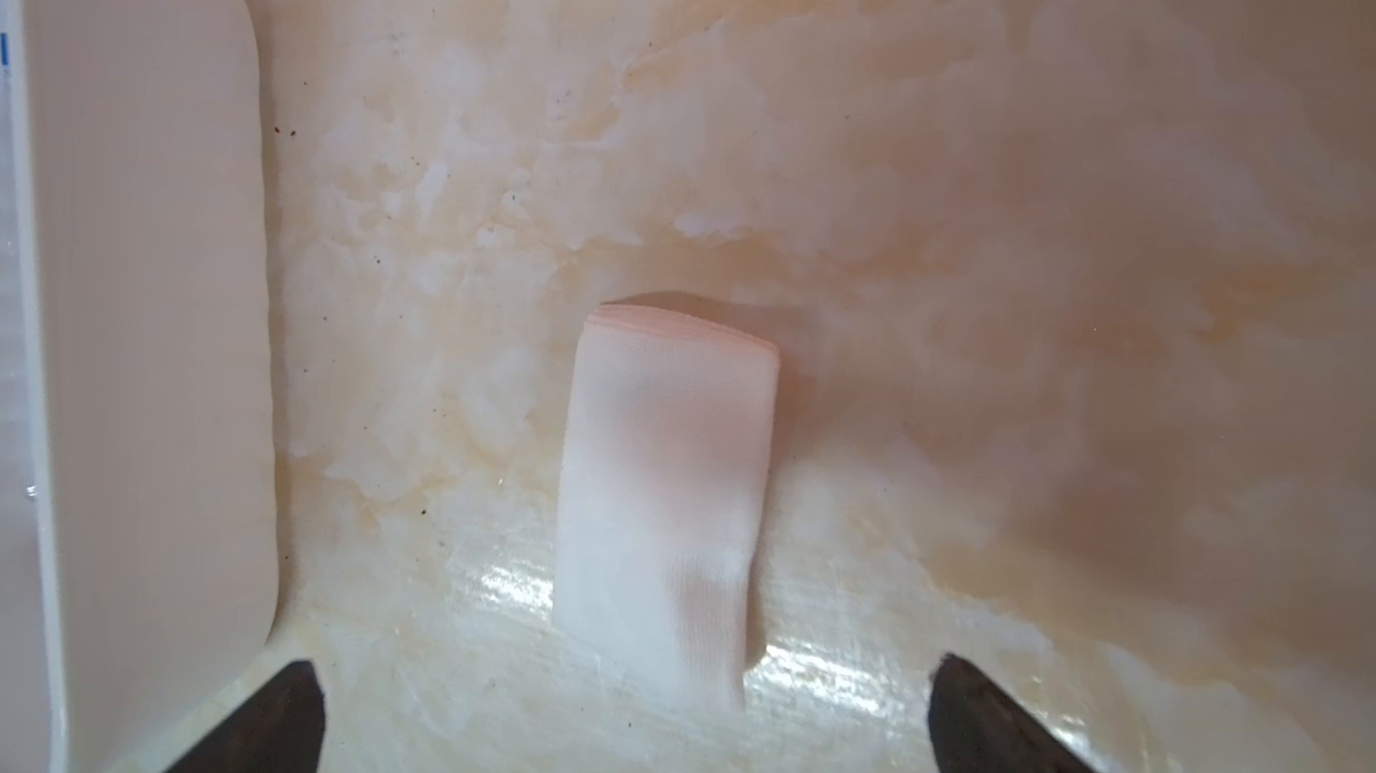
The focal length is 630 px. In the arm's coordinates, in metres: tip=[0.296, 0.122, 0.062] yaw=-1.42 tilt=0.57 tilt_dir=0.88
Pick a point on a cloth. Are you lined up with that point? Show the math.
Cloth: at (659, 498)
Spot straight below the gripper: (714, 570)
Offset right in the image ~ -0.013 m
Offset up in the image ~ 0.014 m
Image right, in the arm's axes = (cos(yaw), sin(yaw)) = (cos(-1.42), sin(-1.42)) = (0.150, -0.989)
Image up, in the arm's axes = (-sin(yaw), cos(yaw)) = (0.989, 0.150)
Move = offset right * image right + offset up * image up = -0.013 * (0.150, -0.989) + 0.014 * (0.989, 0.150) = (0.012, 0.015) m
Goal = tip + move = (0.296, 0.122) + (0.012, 0.015) = (0.308, 0.137) m
Distance to move = sqrt(0.012**2 + 0.015**2) = 0.019 m
Lined up (within 0.02 m)? 0.019 < 0.02, so yes
